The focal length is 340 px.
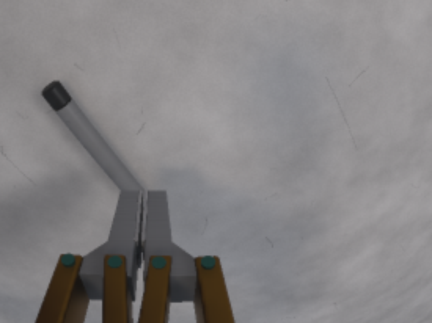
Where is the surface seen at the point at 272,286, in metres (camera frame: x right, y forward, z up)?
(0.050, 0.268, -0.104)

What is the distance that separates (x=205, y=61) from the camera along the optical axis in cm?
13.8

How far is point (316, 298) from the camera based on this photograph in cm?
30.2

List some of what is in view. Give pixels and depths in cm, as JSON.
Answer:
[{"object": "pen", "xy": [90, 137], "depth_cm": 14.2}]

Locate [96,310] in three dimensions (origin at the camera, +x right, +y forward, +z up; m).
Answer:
(-0.099, 0.264, -0.135)

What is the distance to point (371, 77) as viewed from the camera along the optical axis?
0.157 meters

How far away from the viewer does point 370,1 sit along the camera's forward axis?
0.430 feet

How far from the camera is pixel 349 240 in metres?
0.245

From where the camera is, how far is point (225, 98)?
0.495ft

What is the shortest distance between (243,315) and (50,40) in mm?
284

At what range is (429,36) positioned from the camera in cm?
14.7

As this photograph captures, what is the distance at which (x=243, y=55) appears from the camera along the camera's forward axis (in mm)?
139
